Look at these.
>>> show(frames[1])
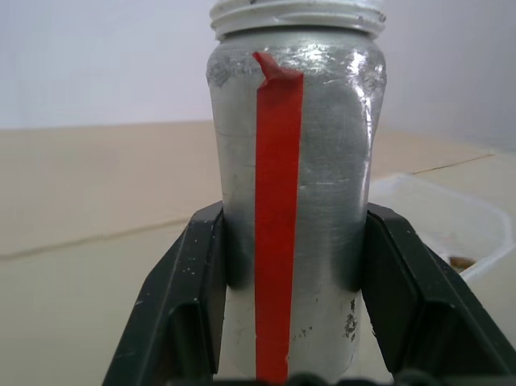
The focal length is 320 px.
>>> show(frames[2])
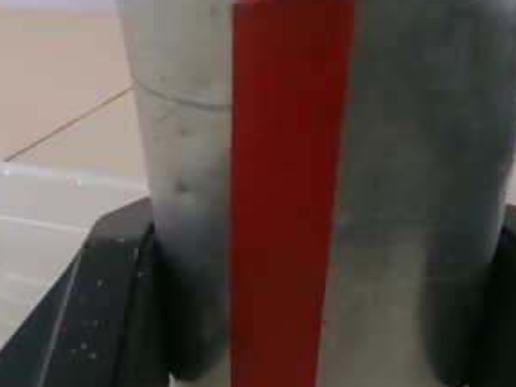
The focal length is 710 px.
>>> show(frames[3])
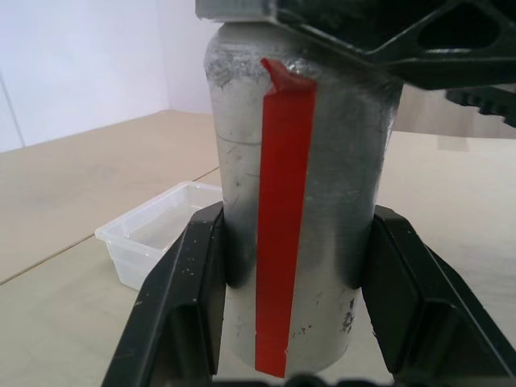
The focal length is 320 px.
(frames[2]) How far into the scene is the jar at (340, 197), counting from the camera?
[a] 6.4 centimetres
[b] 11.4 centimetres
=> [a] 6.4 centimetres
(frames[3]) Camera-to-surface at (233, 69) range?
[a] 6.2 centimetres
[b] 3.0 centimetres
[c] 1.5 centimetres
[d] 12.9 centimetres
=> [a] 6.2 centimetres
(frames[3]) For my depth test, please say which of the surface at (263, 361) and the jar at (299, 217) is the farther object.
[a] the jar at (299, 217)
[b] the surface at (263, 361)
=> [b] the surface at (263, 361)
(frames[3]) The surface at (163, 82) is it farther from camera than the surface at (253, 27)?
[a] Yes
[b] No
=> [a] Yes
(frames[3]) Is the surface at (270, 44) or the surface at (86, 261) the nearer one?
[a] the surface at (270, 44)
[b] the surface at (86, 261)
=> [a] the surface at (270, 44)
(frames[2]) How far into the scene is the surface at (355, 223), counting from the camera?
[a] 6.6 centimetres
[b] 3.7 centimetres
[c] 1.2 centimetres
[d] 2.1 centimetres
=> [a] 6.6 centimetres
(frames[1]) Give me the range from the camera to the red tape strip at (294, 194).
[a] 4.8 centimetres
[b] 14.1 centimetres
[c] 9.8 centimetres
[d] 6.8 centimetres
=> [d] 6.8 centimetres
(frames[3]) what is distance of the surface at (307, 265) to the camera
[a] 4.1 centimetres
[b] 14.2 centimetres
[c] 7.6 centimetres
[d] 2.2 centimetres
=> [c] 7.6 centimetres
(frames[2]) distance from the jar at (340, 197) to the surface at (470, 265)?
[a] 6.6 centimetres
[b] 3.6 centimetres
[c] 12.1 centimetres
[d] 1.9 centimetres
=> [d] 1.9 centimetres
